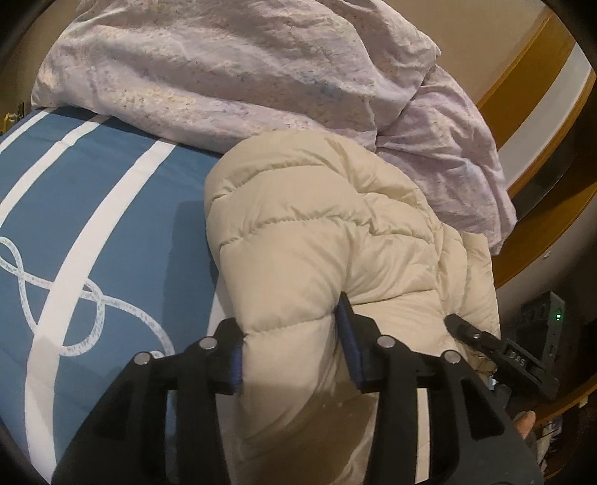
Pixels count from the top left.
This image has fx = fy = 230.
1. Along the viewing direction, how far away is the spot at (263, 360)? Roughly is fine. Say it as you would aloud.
Eighty-eight millimetres.
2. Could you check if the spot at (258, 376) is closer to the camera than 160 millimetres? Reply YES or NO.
YES.
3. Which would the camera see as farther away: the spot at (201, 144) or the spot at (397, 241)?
The spot at (201, 144).
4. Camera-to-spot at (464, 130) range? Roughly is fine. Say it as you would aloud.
Two hundred ninety-two millimetres.
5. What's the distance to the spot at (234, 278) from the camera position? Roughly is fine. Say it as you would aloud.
One hundred thirteen millimetres.
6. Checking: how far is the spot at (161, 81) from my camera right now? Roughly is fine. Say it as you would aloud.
Two hundred one millimetres.
